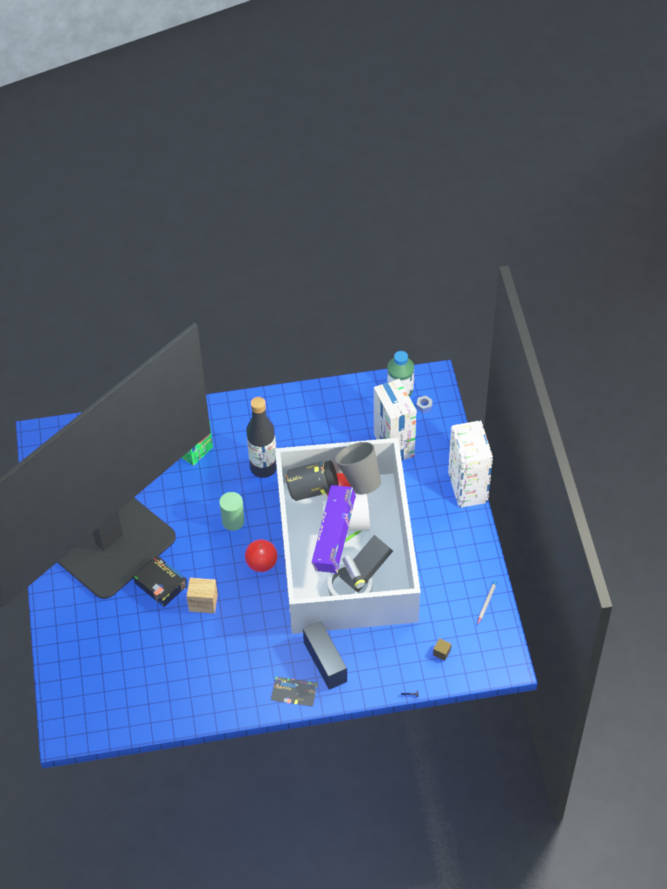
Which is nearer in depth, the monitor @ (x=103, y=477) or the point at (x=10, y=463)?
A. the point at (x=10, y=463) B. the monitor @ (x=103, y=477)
B
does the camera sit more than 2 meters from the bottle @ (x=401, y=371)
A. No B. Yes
B
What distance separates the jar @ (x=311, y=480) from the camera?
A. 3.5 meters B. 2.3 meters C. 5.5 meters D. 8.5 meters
A
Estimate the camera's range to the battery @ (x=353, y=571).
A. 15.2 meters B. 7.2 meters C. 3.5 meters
C
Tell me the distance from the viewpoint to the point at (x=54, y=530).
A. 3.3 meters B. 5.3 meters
A
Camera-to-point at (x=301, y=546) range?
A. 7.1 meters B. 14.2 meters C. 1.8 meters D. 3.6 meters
D
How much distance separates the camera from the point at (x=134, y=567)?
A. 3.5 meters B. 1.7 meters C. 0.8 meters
A
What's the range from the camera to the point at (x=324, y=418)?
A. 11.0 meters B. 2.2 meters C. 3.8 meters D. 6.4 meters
C
